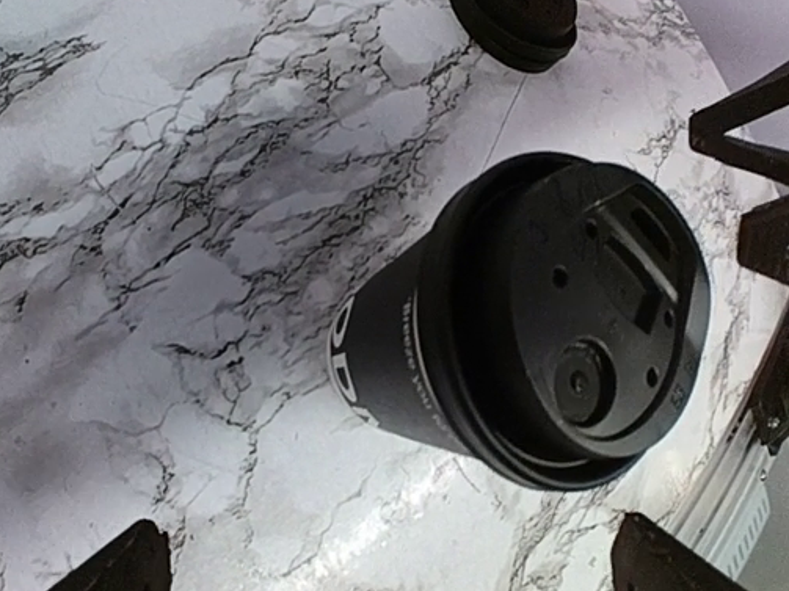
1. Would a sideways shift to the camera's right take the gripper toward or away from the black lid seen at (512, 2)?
toward
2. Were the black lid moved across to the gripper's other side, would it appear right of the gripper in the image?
no
